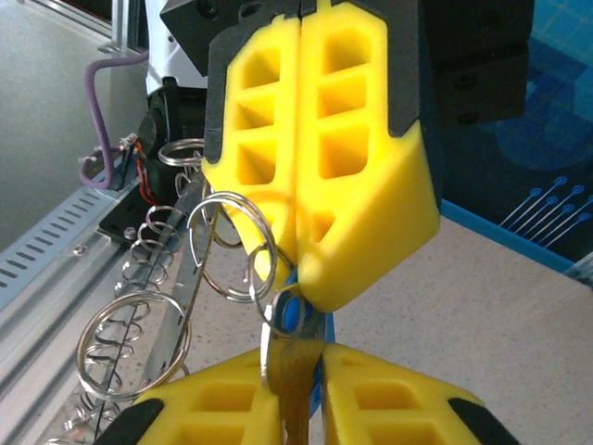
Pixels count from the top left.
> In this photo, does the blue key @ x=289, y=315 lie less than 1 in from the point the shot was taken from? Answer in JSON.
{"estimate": false}
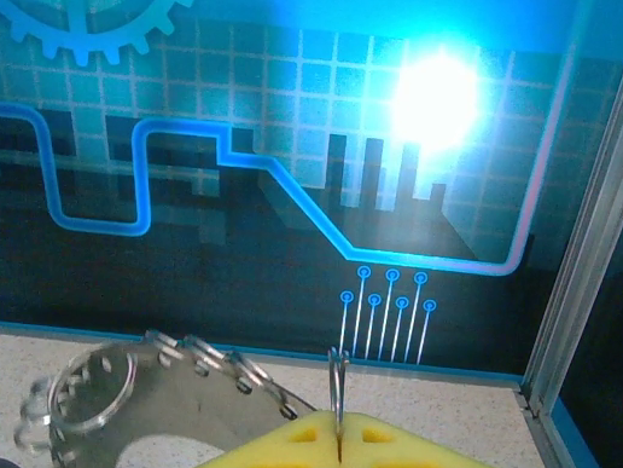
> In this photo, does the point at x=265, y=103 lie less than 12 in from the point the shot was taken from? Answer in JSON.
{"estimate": false}
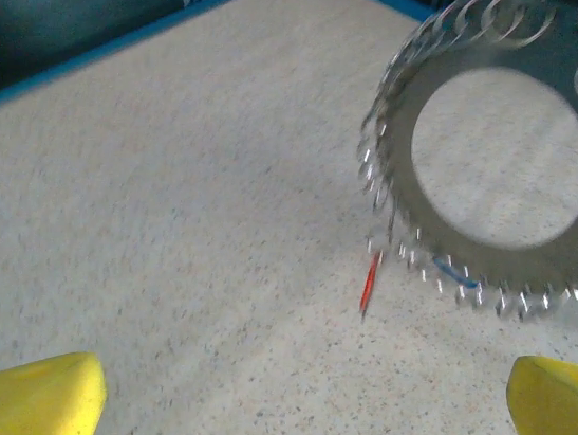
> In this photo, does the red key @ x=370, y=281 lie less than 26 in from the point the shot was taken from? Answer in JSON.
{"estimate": true}
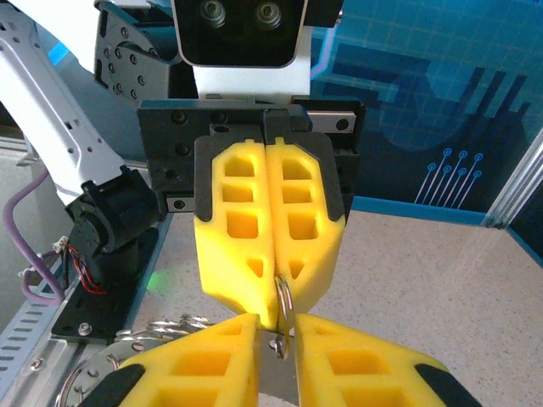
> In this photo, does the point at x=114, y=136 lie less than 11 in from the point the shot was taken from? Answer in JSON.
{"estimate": false}
